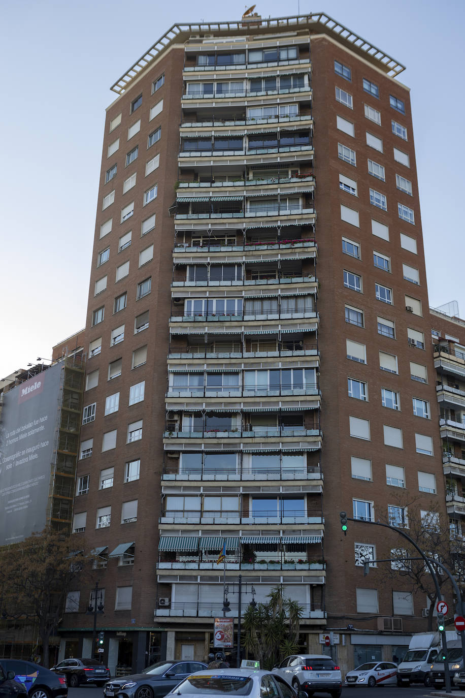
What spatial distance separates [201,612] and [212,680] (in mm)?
33992

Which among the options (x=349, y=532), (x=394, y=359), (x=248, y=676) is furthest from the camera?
(x=394, y=359)

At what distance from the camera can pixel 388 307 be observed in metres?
53.1

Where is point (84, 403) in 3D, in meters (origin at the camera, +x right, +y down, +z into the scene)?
(-11.44, 4.16, 56.28)

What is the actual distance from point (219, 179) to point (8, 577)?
1254 inches

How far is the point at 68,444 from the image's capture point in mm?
55219

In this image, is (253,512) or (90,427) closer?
(253,512)

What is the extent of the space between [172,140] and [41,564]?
32.4 meters

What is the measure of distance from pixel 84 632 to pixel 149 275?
2460 centimetres

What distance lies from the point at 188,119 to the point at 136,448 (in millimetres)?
26604

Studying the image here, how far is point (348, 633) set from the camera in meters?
41.4

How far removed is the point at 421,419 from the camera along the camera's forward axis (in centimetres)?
5169

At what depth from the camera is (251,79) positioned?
2256 inches

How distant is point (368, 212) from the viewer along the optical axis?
54.9 m

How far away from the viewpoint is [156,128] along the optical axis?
192 feet

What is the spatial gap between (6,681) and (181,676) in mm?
5815

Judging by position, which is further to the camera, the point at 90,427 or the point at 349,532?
the point at 90,427

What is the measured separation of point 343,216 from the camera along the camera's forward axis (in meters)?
53.2

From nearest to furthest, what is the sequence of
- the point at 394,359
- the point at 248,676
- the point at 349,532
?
the point at 248,676 < the point at 349,532 < the point at 394,359

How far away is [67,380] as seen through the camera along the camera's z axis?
56.3 m

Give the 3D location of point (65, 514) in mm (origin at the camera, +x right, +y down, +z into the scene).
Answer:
(-12217, 12105, 53531)

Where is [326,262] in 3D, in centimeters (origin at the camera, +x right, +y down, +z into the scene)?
(651, -602, 5081)

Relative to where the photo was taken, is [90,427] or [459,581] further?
[90,427]
